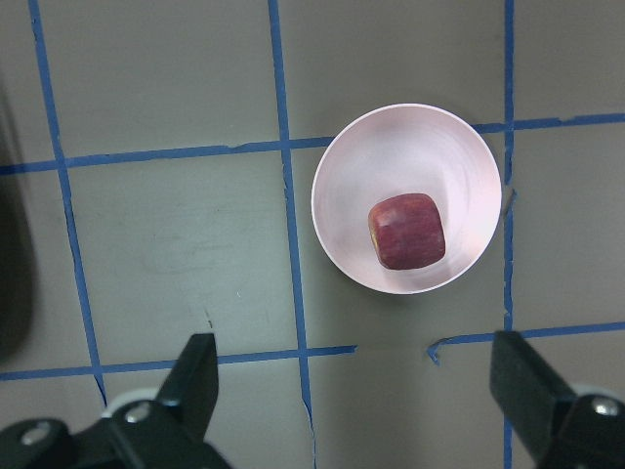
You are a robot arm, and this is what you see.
The answer for where the bowl at (402,149) is vertically in the image relative to the apple is up.
In image terms, to be aligned with the gripper, the bowl at (402,149) must travel to the left.
In the image, the sideways direction toward the apple for the gripper is right.
